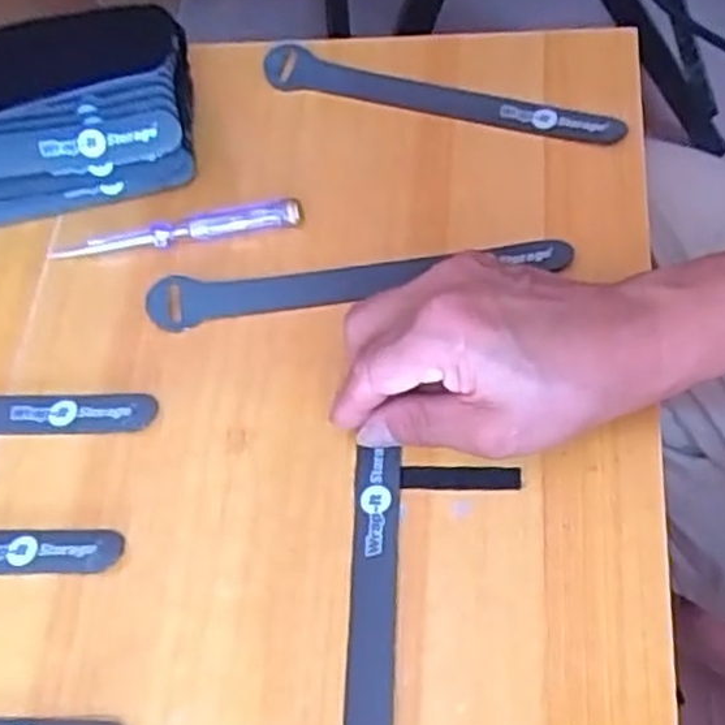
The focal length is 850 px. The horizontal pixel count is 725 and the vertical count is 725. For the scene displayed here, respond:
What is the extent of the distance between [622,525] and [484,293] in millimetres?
112

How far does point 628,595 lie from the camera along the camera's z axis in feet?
1.05

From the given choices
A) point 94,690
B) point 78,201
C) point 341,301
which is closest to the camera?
point 94,690

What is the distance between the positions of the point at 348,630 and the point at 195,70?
0.32 meters

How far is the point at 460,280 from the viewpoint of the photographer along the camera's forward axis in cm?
32.3

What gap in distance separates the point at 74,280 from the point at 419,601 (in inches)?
9.44

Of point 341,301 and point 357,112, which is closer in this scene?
point 341,301

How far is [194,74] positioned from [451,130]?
0.475 ft

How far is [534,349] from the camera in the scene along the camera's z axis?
31.2 centimetres

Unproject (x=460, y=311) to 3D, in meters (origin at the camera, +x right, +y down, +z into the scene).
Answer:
(0.038, -0.018, 0.310)

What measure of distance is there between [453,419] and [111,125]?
23.1cm

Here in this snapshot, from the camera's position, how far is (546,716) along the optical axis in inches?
11.97

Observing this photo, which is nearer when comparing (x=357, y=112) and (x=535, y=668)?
(x=535, y=668)

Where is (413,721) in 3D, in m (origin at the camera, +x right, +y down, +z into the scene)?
(0.021, 0.138, 0.318)

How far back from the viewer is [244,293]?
1.400 feet

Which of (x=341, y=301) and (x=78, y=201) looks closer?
(x=341, y=301)

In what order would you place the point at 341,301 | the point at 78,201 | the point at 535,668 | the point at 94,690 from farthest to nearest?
the point at 78,201
the point at 341,301
the point at 94,690
the point at 535,668

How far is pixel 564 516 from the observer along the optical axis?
34.1cm

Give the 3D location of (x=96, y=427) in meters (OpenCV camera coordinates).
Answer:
(-0.112, 0.031, 0.412)

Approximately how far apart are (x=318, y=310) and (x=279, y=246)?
0.05 metres

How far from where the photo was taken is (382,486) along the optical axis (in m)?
0.36

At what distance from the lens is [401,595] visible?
1.118ft

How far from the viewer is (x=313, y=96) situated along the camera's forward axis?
1.601ft
